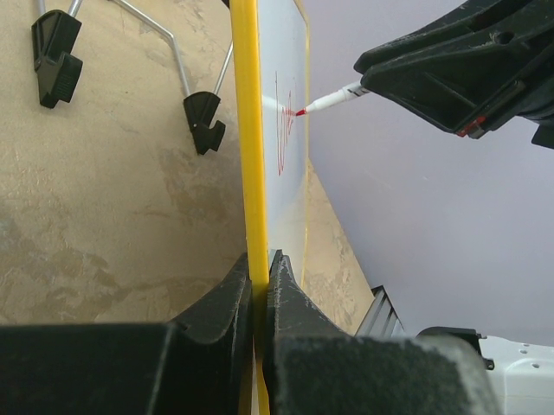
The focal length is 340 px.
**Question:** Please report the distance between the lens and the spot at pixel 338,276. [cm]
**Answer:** approximately 53.4 cm

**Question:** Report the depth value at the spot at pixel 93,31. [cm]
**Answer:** approximately 30.5 cm

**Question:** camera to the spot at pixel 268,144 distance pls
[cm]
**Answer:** approximately 11.2 cm

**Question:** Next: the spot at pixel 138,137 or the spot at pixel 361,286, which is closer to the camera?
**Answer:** the spot at pixel 138,137

